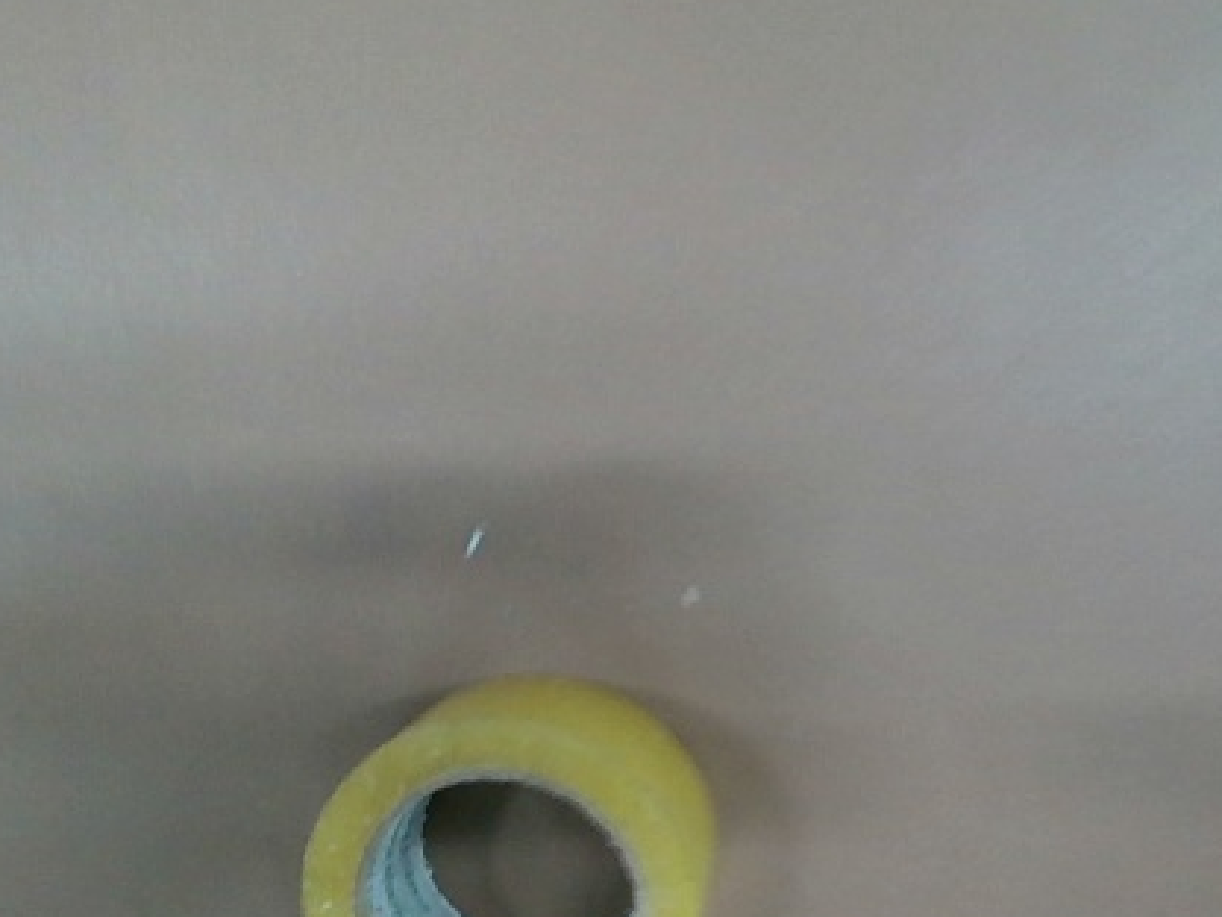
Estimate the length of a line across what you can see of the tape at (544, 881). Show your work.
Real span ≈ 11.1 cm
Endpoints: (304, 881), (706, 881)
Span in the image = 706 - 304 = 402 px
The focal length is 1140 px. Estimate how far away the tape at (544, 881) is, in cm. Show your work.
Distance from the camera = focal length × real span / span in the image = 1140 × 11.1 / 402 = 31.5 cm
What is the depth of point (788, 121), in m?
0.315
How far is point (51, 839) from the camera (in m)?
0.361
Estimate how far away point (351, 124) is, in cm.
31.9
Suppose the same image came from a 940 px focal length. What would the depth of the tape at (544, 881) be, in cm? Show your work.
Distance from the camera = focal length × real span / span in the image = 940 × 11.1 / 402 = 26.0 cm
